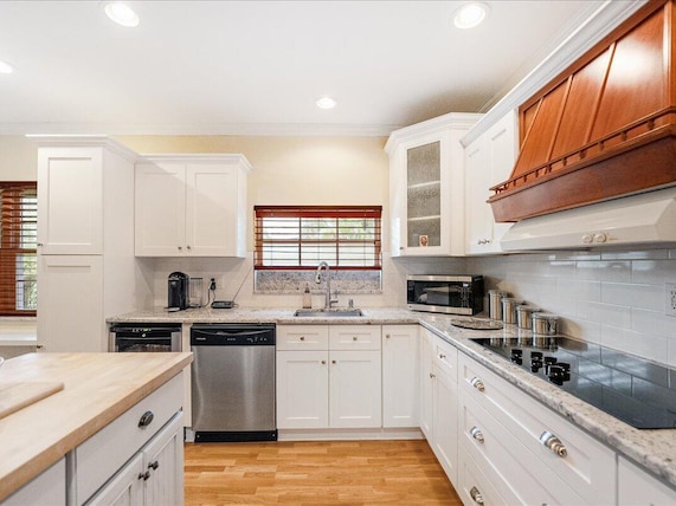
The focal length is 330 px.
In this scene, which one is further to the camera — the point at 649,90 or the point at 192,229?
the point at 192,229

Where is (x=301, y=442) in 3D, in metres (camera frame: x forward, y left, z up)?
(2.53, 0.28, -1.46)

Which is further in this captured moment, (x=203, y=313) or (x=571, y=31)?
(x=203, y=313)

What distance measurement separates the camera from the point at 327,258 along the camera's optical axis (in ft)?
10.7

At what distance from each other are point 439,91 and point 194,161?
2121mm

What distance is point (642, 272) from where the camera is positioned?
4.72 feet

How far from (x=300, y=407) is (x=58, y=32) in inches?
114

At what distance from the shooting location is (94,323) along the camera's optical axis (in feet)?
8.14

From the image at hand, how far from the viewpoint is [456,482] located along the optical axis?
1828 mm

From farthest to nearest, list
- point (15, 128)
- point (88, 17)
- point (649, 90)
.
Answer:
point (15, 128) → point (88, 17) → point (649, 90)

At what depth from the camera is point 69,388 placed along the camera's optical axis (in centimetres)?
106

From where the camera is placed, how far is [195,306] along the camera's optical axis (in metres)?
3.06

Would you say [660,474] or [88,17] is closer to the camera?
[660,474]

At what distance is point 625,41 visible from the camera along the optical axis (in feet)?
3.86

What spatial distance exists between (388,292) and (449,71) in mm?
1907

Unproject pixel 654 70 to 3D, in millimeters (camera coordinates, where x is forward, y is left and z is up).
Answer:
(1021, -960, 556)

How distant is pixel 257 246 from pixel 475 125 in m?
2.13

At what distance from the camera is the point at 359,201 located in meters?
3.26

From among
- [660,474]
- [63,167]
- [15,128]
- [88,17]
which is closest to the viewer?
[660,474]

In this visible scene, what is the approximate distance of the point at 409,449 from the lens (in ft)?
8.03

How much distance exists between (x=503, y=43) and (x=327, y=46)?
107cm

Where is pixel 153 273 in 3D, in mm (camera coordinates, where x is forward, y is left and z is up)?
(3164, 1786, -201)

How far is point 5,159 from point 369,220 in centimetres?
362
